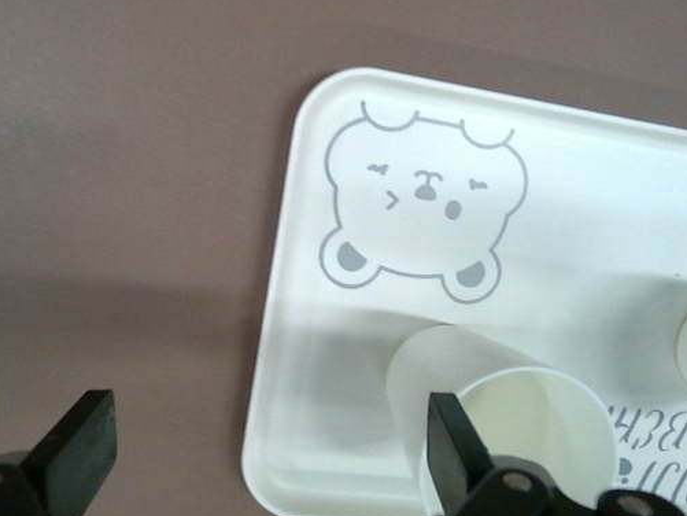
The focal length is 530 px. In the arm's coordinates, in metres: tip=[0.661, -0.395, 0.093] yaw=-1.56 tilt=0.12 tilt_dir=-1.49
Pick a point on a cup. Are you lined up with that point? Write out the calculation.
Cup: at (534, 413)
Going straight down, the gripper lands at: (261, 336)
Error right in the image ≈ 0.126 m
Error up in the image ≈ -0.037 m
Image right, in the arm's axes = (cos(yaw), sin(yaw)) = (cos(-1.56), sin(-1.56)) = (0.011, -1.000)
Image up, in the arm's axes = (-sin(yaw), cos(yaw)) = (1.000, 0.011)
Move = error right × image right + error up × image up = 0.126 × (0.011, -1.000) + (-0.037) × (1.000, 0.011) = (-0.036, -0.126) m
Goal = tip + move = (0.661, -0.395) + (-0.036, -0.126) = (0.625, -0.521) m
Length of the move = √((-0.036)² + (-0.126)²) = 0.131 m
Lined up (within 0.02 m)? 0.131 ≥ 0.02, so no
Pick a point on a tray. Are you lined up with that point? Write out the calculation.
Tray: at (561, 231)
Going straight down, the gripper lands at: (261, 336)
Error right in the image ≈ 0.154 m
Error up in the image ≈ 0.045 m
Image right, in the arm's axes = (cos(yaw), sin(yaw)) = (cos(-1.56), sin(-1.56)) = (0.011, -1.000)
Image up, in the arm's axes = (-sin(yaw), cos(yaw)) = (1.000, 0.011)
Move = error right × image right + error up × image up = 0.154 × (0.011, -1.000) + 0.045 × (1.000, 0.011) = (0.047, -0.154) m
Goal = tip + move = (0.661, -0.395) + (0.047, -0.154) = (0.708, -0.549) m
Length of the move = √(0.047² + (-0.154)²) = 0.161 m
Lined up (within 0.02 m)? 0.161 ≥ 0.02, so no
